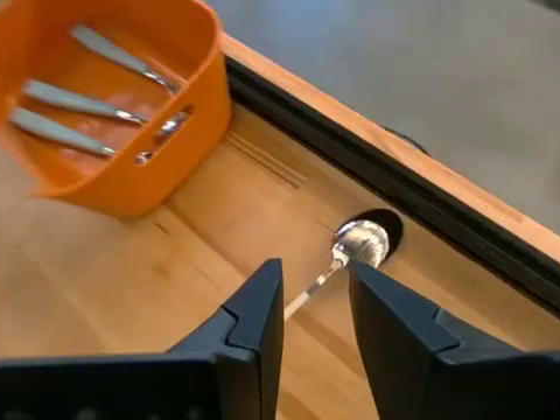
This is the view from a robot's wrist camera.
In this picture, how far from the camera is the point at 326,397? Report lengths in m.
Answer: It's 0.210 meters away.
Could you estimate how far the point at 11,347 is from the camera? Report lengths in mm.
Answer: It's roughly 247 millimeters from the lens.
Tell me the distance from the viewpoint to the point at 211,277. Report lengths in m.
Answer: The point at 211,277 sits about 0.244 meters away.
